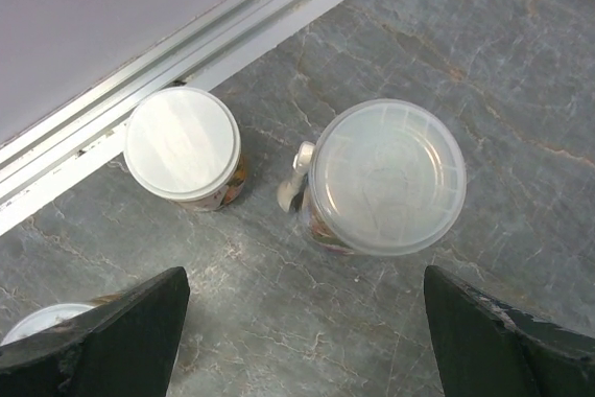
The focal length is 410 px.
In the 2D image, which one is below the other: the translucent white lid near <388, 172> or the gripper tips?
the gripper tips

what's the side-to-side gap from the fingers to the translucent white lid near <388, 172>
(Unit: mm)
35 right

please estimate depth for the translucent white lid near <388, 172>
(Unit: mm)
168

